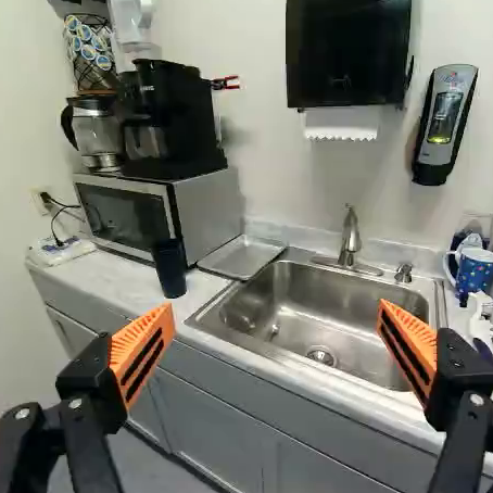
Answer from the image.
- Sorting the blue dotted mug and the coffee maker by pixel x in ascending order, which comes first, the coffee maker or the blue dotted mug?
- the coffee maker
- Would rotating the camera to the left push the coffee maker further from the centre of view?
- no
- Moving the blue dotted mug which way, right or left, would make it less off-centre in the picture?
- left
- Taking the top-left corner as the origin, which would have the minimum y pixel coordinate, the coffee maker or the blue dotted mug?
- the coffee maker
- Counting pixel rows from the top of the image, which of the blue dotted mug or the coffee maker has the higher row index?
- the blue dotted mug
